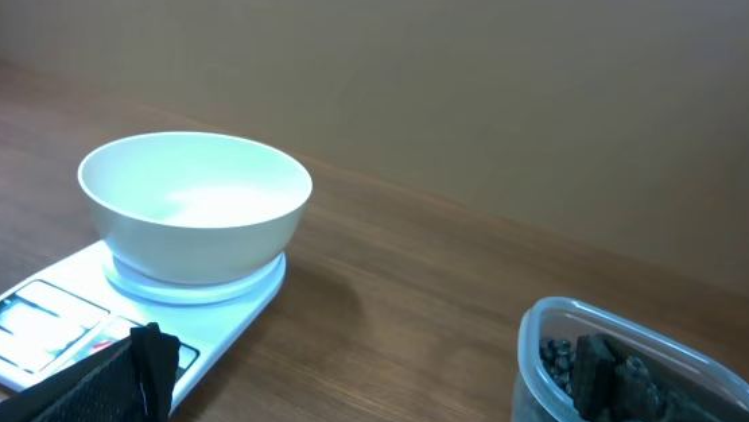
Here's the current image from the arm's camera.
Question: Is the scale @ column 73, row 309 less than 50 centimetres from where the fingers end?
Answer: yes

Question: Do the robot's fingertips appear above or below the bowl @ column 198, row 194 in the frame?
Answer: below

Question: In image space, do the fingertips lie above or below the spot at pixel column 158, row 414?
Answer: above

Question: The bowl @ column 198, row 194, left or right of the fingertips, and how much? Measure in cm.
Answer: left: 16.5

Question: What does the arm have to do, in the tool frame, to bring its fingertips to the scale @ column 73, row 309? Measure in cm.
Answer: left: 20.7, down: 12.3, forward: 16.2

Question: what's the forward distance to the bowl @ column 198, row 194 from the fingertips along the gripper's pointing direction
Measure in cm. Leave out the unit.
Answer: 29.3

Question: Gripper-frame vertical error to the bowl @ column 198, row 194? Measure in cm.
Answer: down: 9.8

